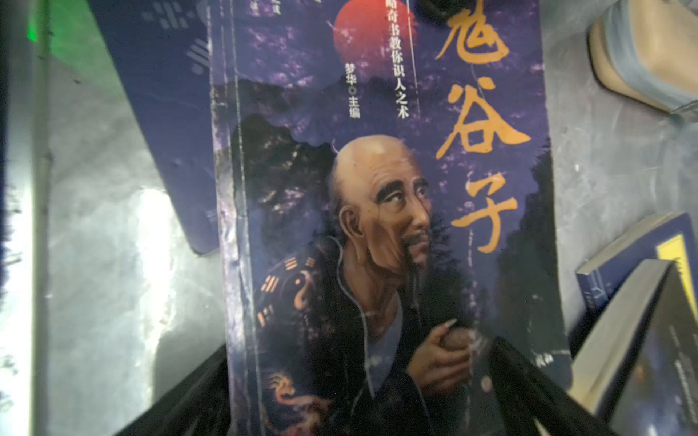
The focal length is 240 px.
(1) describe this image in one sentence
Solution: A worn, dark purple Chinese book with an illustrated bald man on its cover is in front of a shiny grey metal surface, with other books and a beige object around it.
(2) Is the surface at [626, 380] or is the surface at [307, 39] the farther one from the camera?
Solution: The surface at [626, 380].
(3) What's the camera's distance to the surface at [284, 269]?
Solution: About 7cm.
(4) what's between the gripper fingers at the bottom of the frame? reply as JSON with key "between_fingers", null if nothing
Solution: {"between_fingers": "lower part of a book"}
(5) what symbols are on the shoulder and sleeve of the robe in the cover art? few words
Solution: yin-yang and trigram symbols
